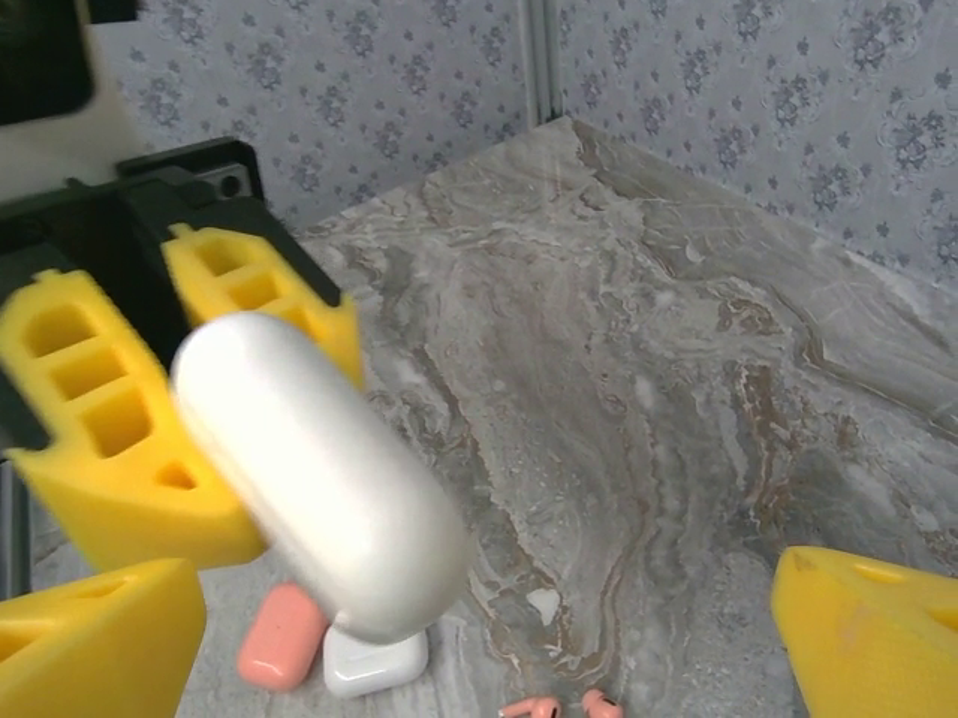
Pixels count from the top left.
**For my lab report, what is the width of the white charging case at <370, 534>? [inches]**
My estimate is 0.9 in.

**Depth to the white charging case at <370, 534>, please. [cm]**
I'd say 7.8 cm.

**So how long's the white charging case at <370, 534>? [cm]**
I'd guess 5.7 cm.

